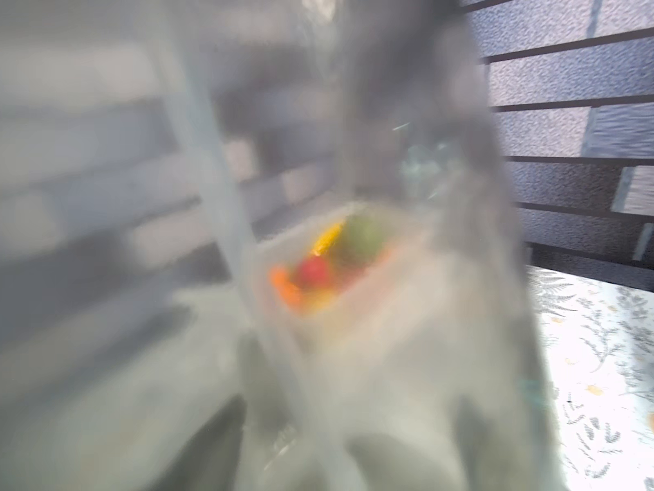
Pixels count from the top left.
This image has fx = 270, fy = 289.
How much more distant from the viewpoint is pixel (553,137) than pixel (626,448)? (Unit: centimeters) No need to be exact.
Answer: approximately 23 cm
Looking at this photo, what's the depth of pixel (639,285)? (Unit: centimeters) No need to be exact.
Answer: approximately 48 cm
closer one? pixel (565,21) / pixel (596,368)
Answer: pixel (596,368)
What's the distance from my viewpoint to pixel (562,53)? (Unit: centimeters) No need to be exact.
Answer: approximately 44 cm
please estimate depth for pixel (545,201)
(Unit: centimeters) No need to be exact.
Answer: approximately 54 cm
